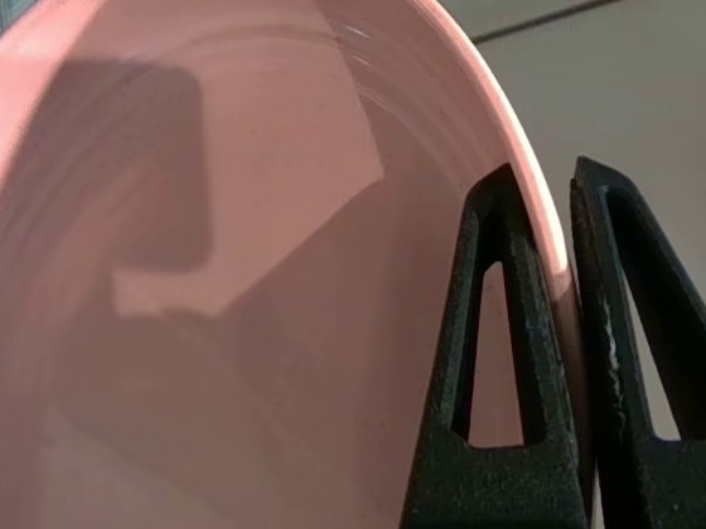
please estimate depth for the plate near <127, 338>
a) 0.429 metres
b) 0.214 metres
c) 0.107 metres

b) 0.214 metres

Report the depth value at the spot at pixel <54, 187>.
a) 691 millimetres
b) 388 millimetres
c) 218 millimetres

c) 218 millimetres

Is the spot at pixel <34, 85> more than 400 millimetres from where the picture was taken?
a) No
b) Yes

a) No

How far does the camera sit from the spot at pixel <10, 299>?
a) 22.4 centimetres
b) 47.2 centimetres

a) 22.4 centimetres

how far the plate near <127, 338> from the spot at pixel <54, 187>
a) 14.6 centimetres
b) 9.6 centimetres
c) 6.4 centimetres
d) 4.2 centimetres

d) 4.2 centimetres

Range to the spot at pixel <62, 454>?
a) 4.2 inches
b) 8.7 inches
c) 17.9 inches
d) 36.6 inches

b) 8.7 inches

